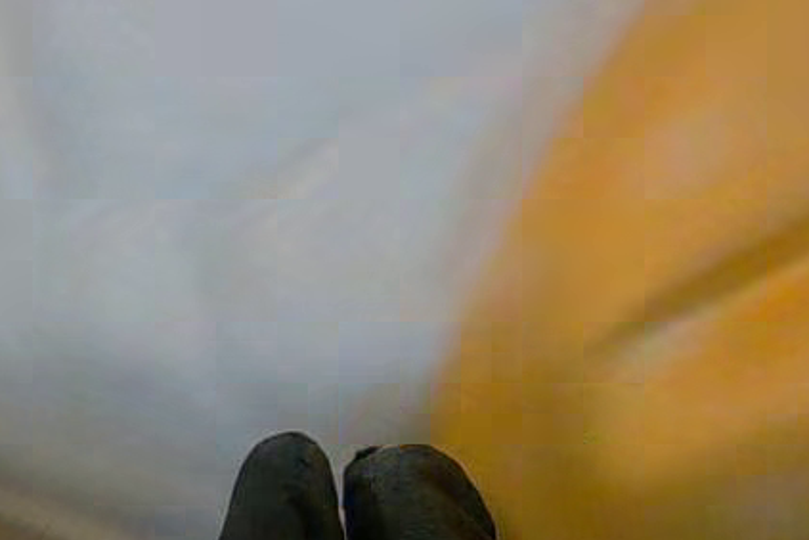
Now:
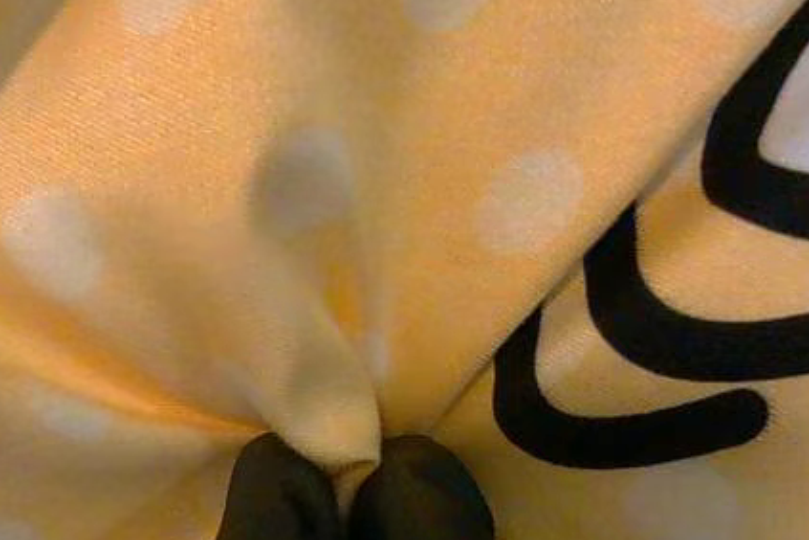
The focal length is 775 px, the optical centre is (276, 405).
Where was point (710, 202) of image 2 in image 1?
out of view
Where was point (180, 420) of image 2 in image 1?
out of view
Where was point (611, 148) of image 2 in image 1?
out of view
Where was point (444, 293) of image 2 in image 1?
out of view
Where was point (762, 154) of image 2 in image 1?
out of view
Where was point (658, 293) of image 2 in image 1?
out of view
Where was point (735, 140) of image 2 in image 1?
out of view
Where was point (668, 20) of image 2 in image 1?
out of view
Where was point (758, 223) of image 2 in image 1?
out of view
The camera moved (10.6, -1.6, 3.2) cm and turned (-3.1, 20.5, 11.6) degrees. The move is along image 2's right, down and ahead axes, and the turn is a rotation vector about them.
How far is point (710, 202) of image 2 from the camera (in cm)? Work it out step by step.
Match in image 1: out of view, so can't triangulate
Estimated depth ≈ 7.4 cm
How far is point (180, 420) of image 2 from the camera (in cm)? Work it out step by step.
Match in image 1: out of view, so can't triangulate
Estimated depth ≈ 8.9 cm
